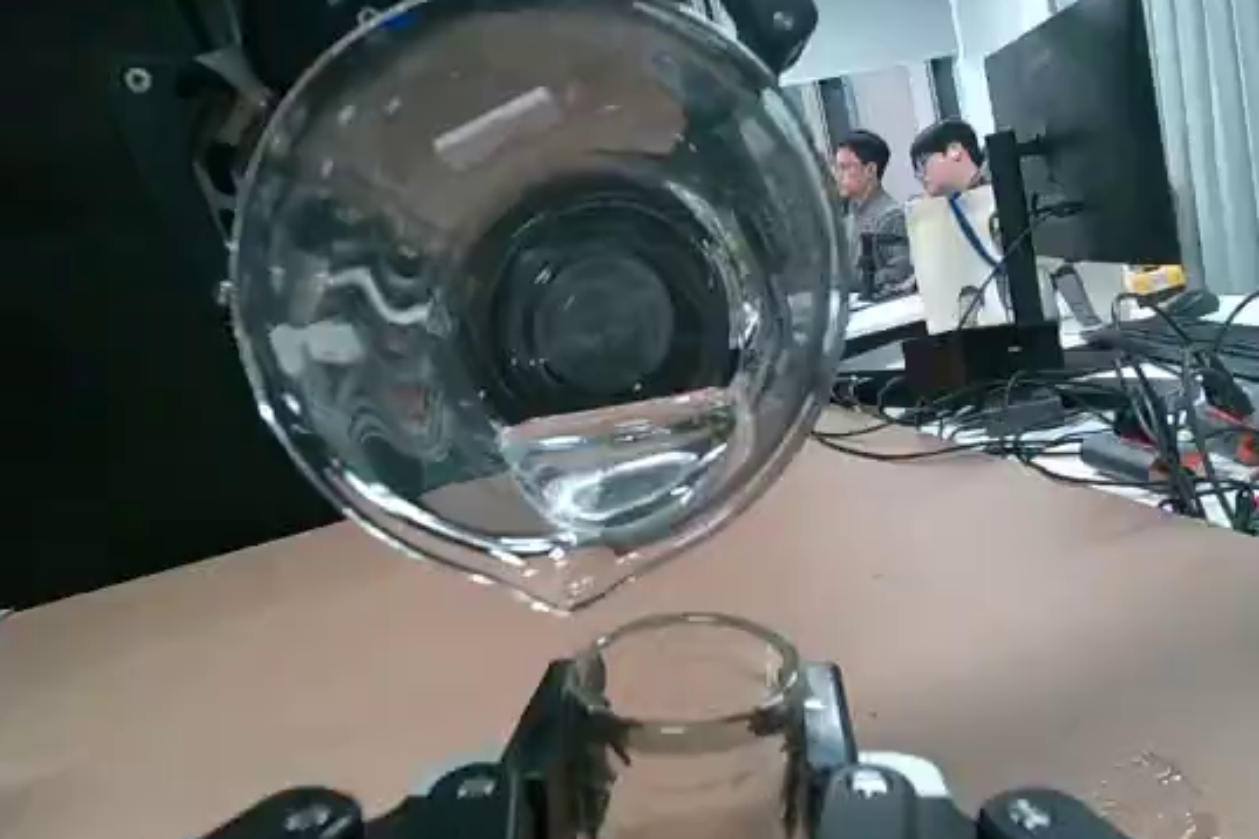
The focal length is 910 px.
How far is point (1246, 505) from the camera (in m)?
0.645
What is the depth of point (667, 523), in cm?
19.3
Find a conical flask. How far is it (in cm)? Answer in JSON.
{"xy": [688, 765], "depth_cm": 12.0}
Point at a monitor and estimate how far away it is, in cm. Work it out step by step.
Position in the image: (1074, 116)
Edge pixels: (1059, 9), (1098, 261)
Apparent size = √((1098 − 1059)² + (261 − 9)²) = 255 px
Real size ≈ 31.9 cm
Depth = focal length × real size ÷ apparent size = 910 × 31.9 ÷ 255 = 113.8 cm
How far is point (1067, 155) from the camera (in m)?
1.182
